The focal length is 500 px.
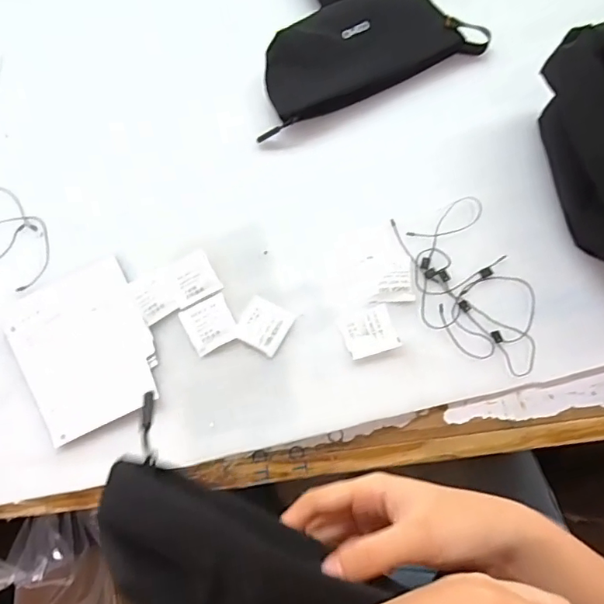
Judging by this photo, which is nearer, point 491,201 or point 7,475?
point 7,475

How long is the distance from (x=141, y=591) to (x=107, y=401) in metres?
0.169

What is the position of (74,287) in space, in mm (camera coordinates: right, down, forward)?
(-200, -13, 444)

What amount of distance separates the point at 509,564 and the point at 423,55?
0.439m

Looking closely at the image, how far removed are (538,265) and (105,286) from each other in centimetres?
37.4

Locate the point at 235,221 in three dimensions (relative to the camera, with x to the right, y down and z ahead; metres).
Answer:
(-0.060, -0.073, 0.457)

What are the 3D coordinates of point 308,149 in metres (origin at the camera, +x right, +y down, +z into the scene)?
(0.006, -0.145, 0.477)

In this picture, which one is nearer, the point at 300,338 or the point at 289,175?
the point at 300,338

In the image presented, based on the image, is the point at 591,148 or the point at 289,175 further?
the point at 289,175

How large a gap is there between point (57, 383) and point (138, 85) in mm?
305

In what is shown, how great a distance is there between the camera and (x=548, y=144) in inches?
17.87

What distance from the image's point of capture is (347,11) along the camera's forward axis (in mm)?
477

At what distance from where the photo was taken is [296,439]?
401mm

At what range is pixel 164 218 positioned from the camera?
0.463 meters

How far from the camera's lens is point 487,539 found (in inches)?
10.80

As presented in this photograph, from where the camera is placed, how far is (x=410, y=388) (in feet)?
1.317

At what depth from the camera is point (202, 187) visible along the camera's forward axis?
47.2cm

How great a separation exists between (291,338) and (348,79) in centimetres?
25.7

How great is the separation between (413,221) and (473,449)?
199mm

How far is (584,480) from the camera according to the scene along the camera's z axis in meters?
1.101

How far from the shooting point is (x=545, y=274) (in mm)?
427
